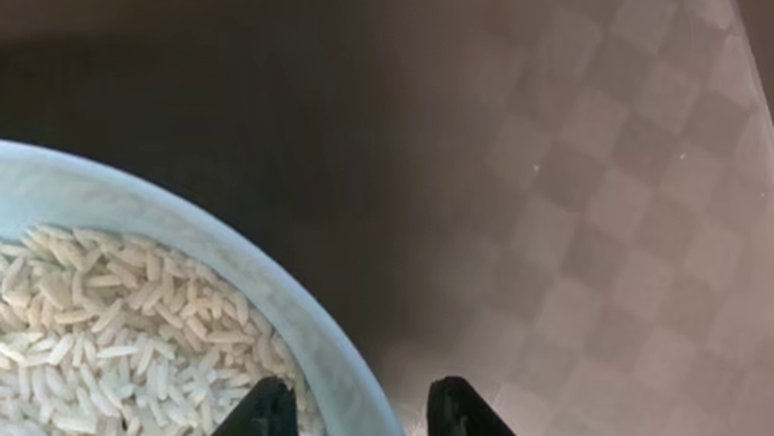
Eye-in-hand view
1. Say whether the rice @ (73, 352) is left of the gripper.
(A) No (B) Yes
B
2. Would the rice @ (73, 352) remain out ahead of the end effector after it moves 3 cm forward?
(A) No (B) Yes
A
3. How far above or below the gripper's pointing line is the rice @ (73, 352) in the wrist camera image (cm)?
up by 0.2 cm
